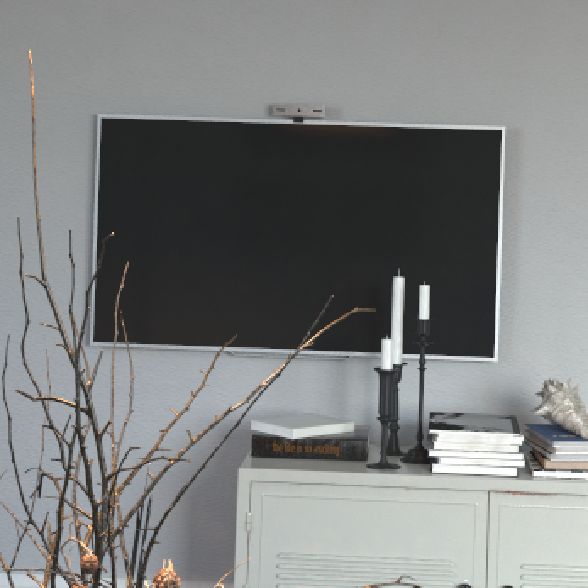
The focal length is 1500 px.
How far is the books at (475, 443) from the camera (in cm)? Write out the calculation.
Edge pixels: (428, 441), (522, 442)
Real span ≈ 22.5 cm
Apparent span = √((522 - 428)² + (442 - 441)²) = 94 px
Distance = focal length × real span / apparent span = 1500 × 22.5 / 94 = 359.0 cm
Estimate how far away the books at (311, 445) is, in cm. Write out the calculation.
Edge pixels: (251, 443), (367, 443)
Real span ≈ 28.5 cm
Apparent span = 367 - 251 = 116 px
Distance = focal length × real span / apparent span = 1500 × 28.5 / 116 = 368.5 cm
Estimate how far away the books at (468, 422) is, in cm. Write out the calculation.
Edge pixels: (428, 424), (514, 422)
Real span ≈ 20.5 cm
Apparent span = √((514 - 428)² + (424 - 422)²) = 86 px
Distance = focal length × real span / apparent span = 1500 × 20.5 / 86 = 357.6 cm
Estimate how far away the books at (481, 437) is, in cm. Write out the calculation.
Edge pixels: (428, 437), (521, 438)
Real span ≈ 22.2 cm
Apparent span = √((521 - 428)² + (438 - 437)²) = 93 px
Distance = focal length × real span / apparent span = 1500 × 22.2 / 93 = 358.1 cm
